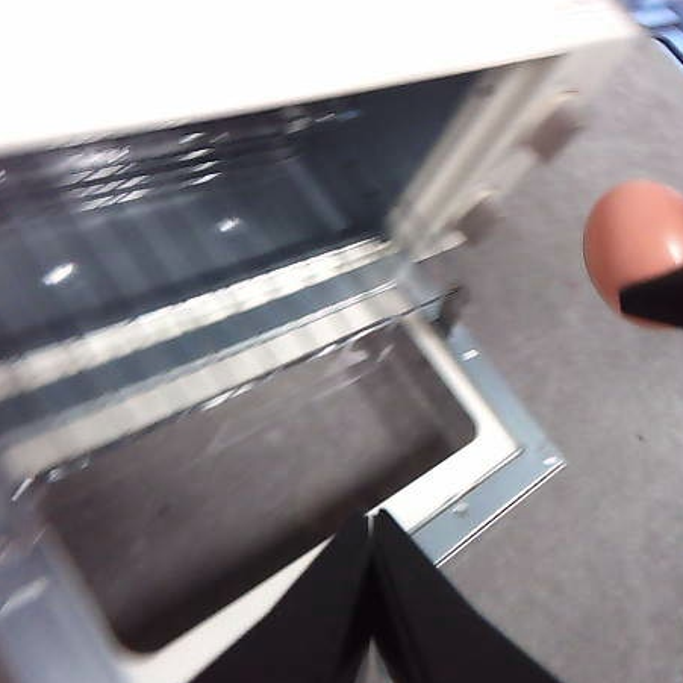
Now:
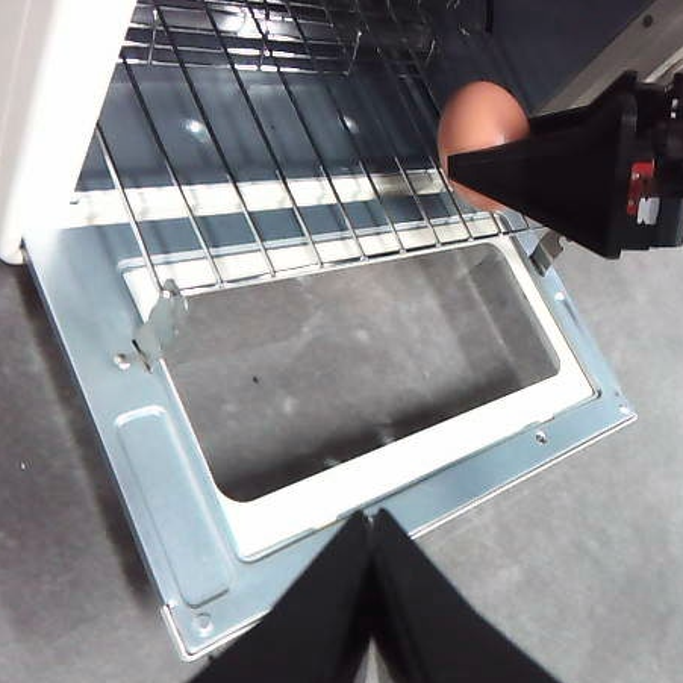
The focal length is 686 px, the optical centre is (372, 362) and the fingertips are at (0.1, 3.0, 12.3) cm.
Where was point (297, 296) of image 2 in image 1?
[202, 414]
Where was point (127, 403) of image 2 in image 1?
[9, 591]
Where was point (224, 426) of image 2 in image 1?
[133, 569]
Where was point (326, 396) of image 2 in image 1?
[240, 509]
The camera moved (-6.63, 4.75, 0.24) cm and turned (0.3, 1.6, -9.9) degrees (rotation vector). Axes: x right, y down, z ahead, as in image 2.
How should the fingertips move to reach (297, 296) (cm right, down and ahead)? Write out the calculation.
Same point in image 1: (202, 414)
Lens distortion: small
Without the rotation = (202, 414) rotated by (-0.3, -1.6, 9.9) degrees = (175, 386)
Parallax in x = 175 - 297 = -122 px
Pixels from centre = 175 - 372 = -197 px
Depth = (focal length · move right - pixels from centre · move ahead) / parallax = (686 · (-6.63) - (-197) · 0.24) / (-122) = (-4548.18 - (-47.28)) / (-122) = -4500.9 / (-122) = 36.9 cm
Right of the camera = (x - centre x) · depth / focal length = (297 - 372) · 36.9 / 686 = -4.0 cm
Down from the camera = (y - centre y) · depth / focal length = (296 - 362) · 36.9 / 686 = -3.6 cm
From the fingertips = (right, down, depth) - fingertips = (-4.0, -3.6, 36.9) - (0.1, 3.0, 12.3) = (-4.1, -6.6, 24.6) cm
Between the fingers? no
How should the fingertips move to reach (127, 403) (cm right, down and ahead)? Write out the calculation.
Same point in image 1: (9, 591)
Lens distortion: small
Without the rotation = (9, 591) rotated by (-0.3, -1.6, 9.9) degrees = (-52, 530)
Parallax in x = -52 - 127 = -179 px
Pixels from centre = -52 - 372 = -424 px
Depth = (focal length · move right - pixels from centre · move ahead) / parallax = (686 · (-6.63) - (-424) · 0.24) / (-179) = (-4548.18 - (-101.76)) / (-179) = -4446.42 / (-179) = 24.8 cm
Right of the camera = (x - centre x) · depth / focal length = (127 - 372) · 24.8 / 686 = -8.9 cm
Down from the camera = (y - centre y) · depth / focal length = (403 - 362) · 24.8 / 686 = 1.5 cm
From the fingertips = (right, down, depth) - fingertips = (-8.9, 1.5, 24.8) - (0.1, 3.0, 12.3) = (-9.0, -1.5, 12.5) cm
Between the fingers? no
